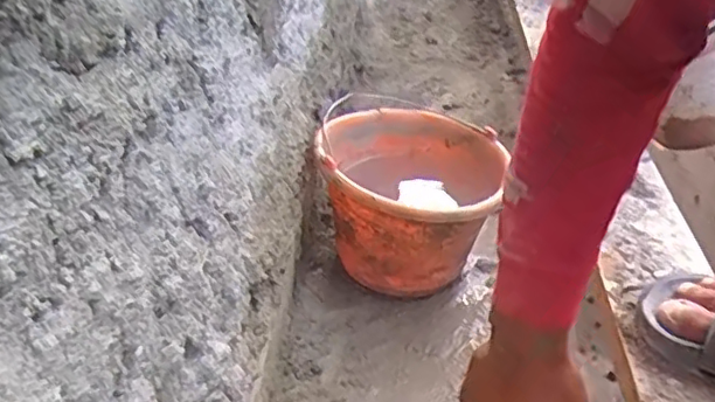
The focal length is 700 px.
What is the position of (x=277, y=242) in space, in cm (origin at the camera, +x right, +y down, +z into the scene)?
(-7.5, 3.9, 65.7)

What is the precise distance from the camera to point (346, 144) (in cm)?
87.2

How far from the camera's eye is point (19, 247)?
27.6 centimetres

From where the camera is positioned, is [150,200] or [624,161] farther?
[624,161]

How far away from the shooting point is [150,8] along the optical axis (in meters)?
0.421

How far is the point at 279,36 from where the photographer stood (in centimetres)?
73.3

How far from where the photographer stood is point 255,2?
2.040 feet

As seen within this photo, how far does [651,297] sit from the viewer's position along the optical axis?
0.569 m

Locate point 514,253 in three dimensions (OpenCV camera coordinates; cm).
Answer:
(10.8, 3.6, 48.4)

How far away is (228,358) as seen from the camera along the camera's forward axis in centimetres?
51.5

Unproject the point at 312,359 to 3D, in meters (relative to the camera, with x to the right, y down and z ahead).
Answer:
(-0.048, 0.168, 0.744)

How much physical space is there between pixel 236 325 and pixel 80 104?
0.271m

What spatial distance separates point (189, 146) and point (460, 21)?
1.224 m

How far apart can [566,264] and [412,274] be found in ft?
1.161

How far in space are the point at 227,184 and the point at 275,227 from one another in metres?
0.127

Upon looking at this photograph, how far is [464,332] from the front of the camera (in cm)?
79.7

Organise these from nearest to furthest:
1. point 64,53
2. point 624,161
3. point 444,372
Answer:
point 64,53 → point 624,161 → point 444,372

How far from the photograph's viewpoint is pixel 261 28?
2.139ft

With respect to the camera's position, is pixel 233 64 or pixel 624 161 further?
pixel 233 64

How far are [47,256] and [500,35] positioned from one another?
1341mm

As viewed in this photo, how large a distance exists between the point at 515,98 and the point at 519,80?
0.226 ft

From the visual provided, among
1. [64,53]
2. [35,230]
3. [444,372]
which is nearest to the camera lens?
[35,230]
